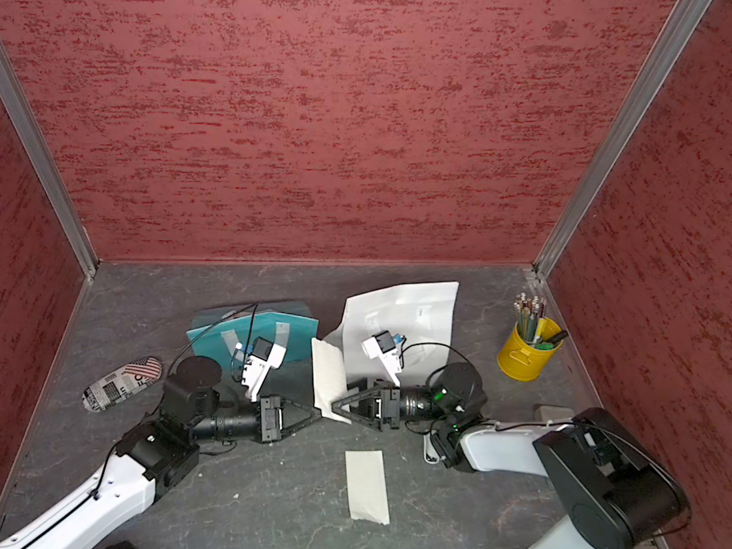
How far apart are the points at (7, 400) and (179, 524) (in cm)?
42.2
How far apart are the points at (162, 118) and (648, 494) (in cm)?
96.7
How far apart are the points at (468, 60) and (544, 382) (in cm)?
67.2
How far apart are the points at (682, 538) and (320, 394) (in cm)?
70.1
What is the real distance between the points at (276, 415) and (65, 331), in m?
0.73
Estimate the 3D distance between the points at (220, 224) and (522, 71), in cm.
71.4
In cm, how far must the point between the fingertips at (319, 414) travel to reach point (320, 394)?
3.5
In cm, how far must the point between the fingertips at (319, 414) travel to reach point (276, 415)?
7.5
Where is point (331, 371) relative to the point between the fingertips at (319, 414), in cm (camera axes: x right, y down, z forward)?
2.3, -5.3, 7.6
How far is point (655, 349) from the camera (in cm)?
89.2
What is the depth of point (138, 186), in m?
1.08
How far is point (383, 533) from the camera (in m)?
0.83
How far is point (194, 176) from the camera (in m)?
1.06
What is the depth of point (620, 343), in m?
0.98
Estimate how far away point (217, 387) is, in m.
0.60
